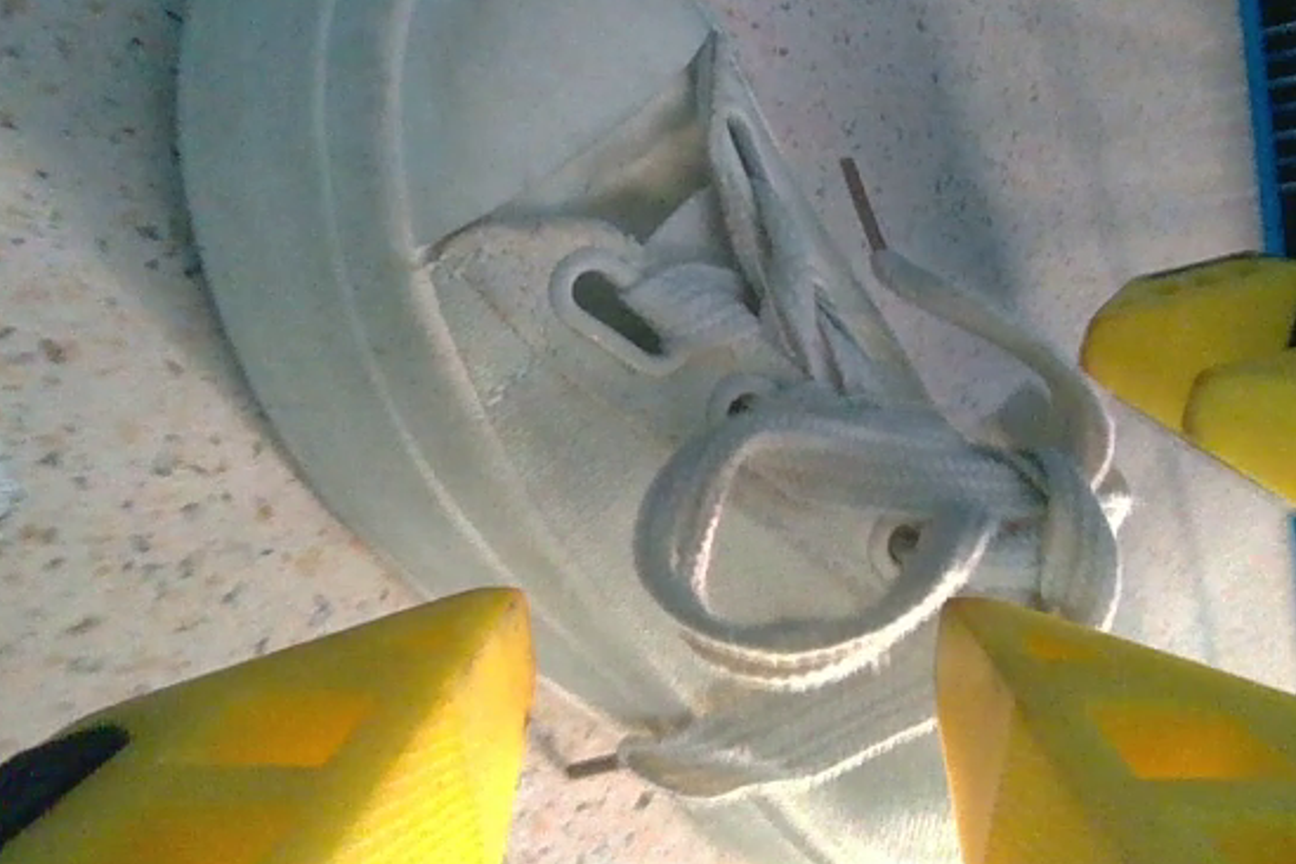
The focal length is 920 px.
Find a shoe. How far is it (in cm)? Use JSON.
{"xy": [555, 334], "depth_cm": 13.3}
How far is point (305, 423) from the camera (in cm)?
13.9
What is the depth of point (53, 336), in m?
0.128
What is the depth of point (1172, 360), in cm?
23.1
